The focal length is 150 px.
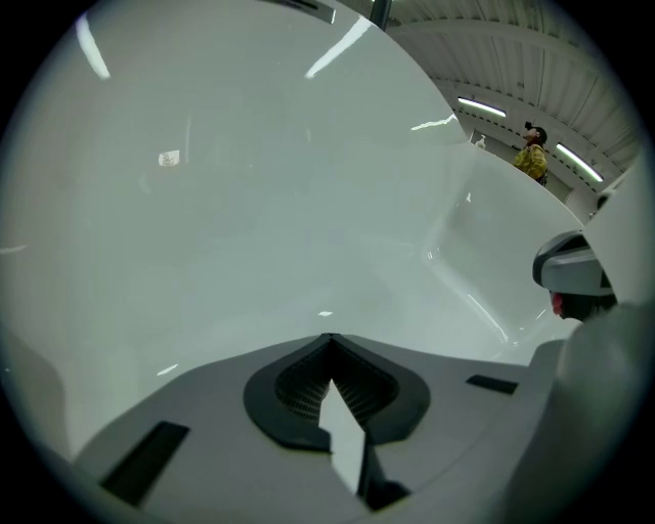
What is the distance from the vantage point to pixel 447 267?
468 millimetres

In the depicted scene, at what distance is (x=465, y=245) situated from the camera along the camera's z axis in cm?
43.1

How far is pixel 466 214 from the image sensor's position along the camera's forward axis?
41.8 centimetres
